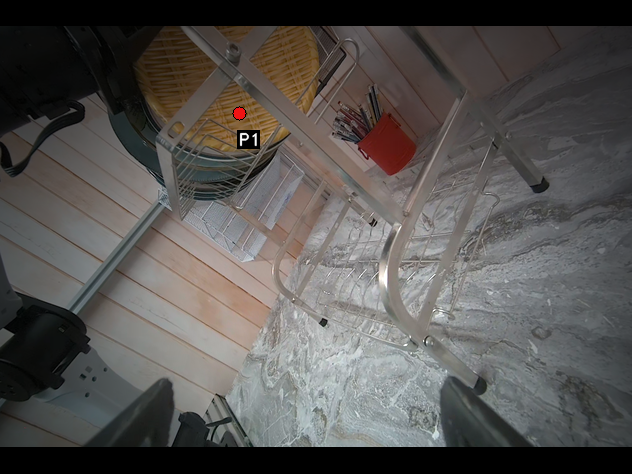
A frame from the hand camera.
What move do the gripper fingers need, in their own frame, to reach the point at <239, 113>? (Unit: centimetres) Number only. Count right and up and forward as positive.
[-6.6, 6.7, 25.2]
